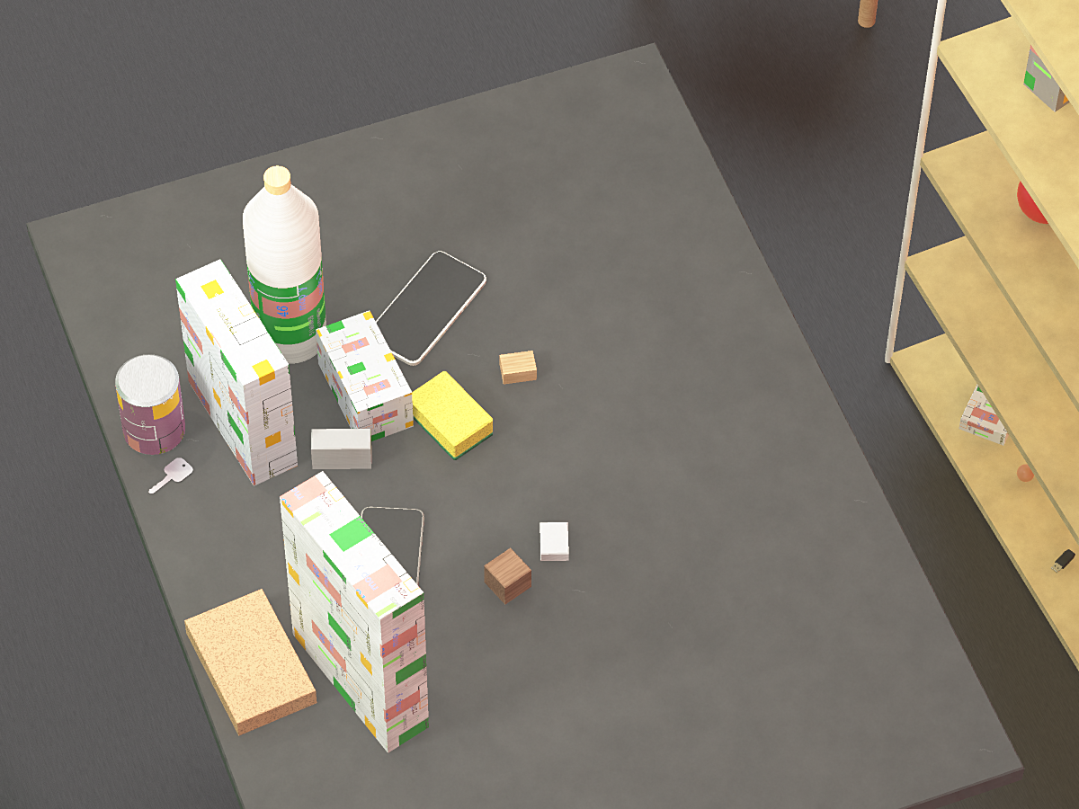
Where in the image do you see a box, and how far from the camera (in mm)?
(364,376), 4286 mm

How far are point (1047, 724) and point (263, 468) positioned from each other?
1.442m

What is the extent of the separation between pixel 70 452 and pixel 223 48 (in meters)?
0.803

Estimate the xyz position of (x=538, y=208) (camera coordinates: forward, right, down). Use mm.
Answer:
(4519, -2, -244)

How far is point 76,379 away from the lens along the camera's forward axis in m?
5.506

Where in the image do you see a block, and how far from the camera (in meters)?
[554,541], 4.225 meters

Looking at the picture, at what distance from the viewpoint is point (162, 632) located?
17.252 ft

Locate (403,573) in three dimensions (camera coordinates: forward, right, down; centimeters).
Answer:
(387.5, -14.5, 18.0)

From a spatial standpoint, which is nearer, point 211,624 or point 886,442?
point 211,624

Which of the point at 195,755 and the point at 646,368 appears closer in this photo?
the point at 646,368

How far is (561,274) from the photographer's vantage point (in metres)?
4.462

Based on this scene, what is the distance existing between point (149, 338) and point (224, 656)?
0.476 meters

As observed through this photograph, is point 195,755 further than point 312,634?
Yes

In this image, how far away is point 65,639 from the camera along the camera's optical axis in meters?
5.251

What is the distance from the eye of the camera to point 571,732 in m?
4.103

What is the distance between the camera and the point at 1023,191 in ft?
16.446

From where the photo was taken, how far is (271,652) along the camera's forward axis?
13.534 feet

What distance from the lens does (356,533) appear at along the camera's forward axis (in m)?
3.903

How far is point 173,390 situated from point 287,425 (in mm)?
139
